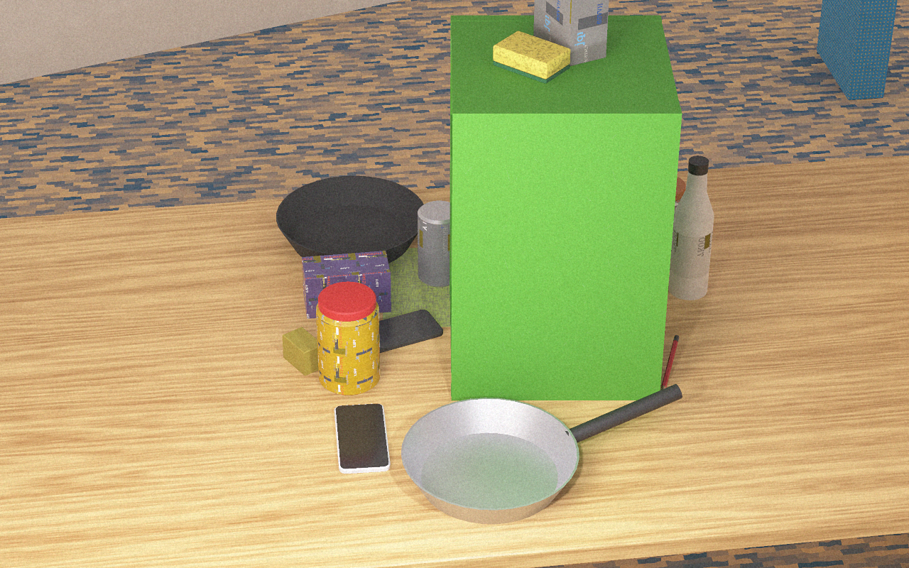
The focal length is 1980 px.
the phone at (361, 439) depth from viewpoint: 2.74 metres
front-most of the box at (346, 270), the point at (420, 179): The box at (346, 270)
camera-to-jar at (348, 338) distance: 2.77 metres
straight-line distance the box at (346, 270) to the jar at (348, 338): 0.22 metres
the point at (606, 179) camera distance: 2.62 metres
camera range to the pencil at (670, 362): 2.90 metres
est. distance the phone at (361, 439) to the pencil at (670, 362): 0.48 metres
